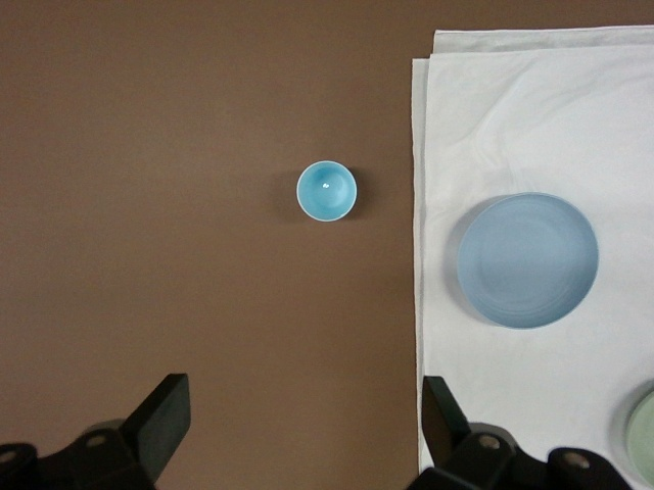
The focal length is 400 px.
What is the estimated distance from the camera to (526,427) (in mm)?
600

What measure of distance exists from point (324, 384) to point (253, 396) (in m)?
0.113

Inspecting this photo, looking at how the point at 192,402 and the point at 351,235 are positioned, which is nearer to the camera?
the point at 351,235

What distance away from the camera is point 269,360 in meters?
0.611

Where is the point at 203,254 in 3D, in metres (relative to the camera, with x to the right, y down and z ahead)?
(-0.191, 0.008, 0.599)

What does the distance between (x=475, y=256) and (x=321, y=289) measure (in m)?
0.230

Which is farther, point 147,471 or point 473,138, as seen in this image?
point 473,138

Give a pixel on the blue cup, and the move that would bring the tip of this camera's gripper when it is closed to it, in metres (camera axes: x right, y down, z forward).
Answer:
(327, 192), offset (0.006, -0.144, 0.406)

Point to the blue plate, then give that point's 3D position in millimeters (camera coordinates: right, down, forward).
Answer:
(527, 259), at (284, 15, 567)

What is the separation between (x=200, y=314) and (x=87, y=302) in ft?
0.597

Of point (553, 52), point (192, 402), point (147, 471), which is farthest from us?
point (192, 402)

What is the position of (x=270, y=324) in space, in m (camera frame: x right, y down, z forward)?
(-0.091, 0.114, 0.605)

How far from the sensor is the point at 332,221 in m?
0.582

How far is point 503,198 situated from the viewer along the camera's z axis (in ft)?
1.842

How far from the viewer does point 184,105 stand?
570 millimetres

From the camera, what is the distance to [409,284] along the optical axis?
58.6 centimetres

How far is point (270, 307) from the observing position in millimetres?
602

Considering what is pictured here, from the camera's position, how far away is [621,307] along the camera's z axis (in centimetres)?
57.5

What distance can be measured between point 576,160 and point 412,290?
0.960ft
